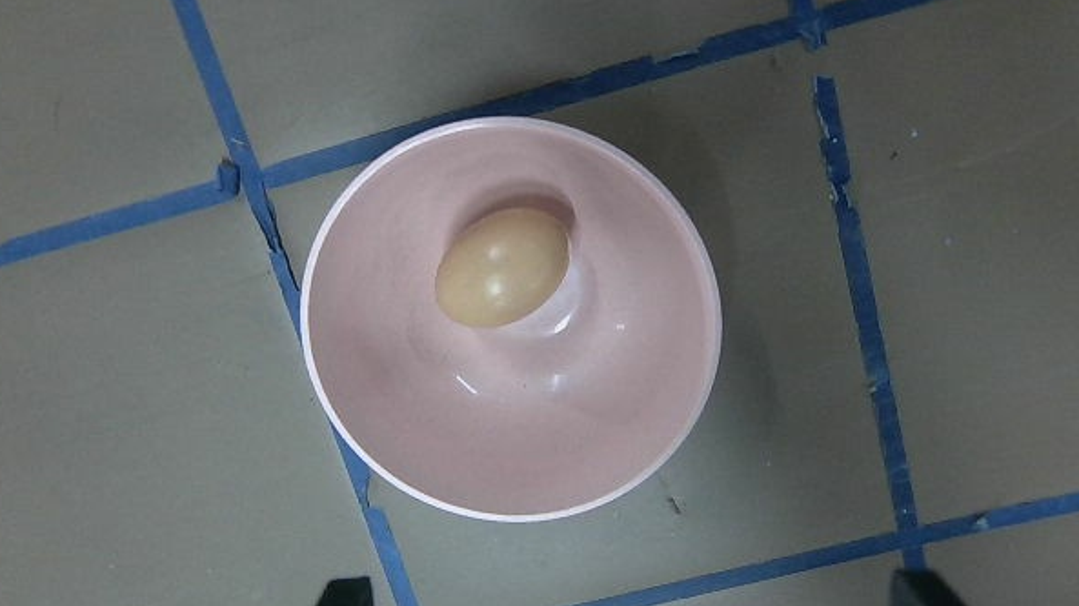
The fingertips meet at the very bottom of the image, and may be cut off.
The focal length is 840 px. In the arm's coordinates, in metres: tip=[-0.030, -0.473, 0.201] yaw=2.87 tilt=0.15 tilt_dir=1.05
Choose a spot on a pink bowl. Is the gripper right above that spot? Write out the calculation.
Pink bowl: at (532, 419)
Going straight down, the gripper lands at: (607, 310)
Gap right in the picture ≈ -0.032 m
Gap up in the picture ≈ -0.045 m
Picture right, in the arm's axes = (cos(yaw), sin(yaw)) = (cos(2.87), sin(2.87)) = (-0.963, 0.268)
Picture up, in the arm's axes = (-sin(yaw), cos(yaw)) = (-0.268, -0.963)
Move = gap right · picture right + gap up · picture up = -0.032 · (-0.963, 0.268) + (-0.045) · (-0.268, -0.963) = (0.043, 0.035) m
Goal = tip + move = (-0.030, -0.473) + (0.043, 0.035) = (0.013, -0.438) m
Length of the move = √(0.043² + 0.035²) = 0.055 m
Lined up (within 0.02 m)? 0.055 ≥ 0.02, so no
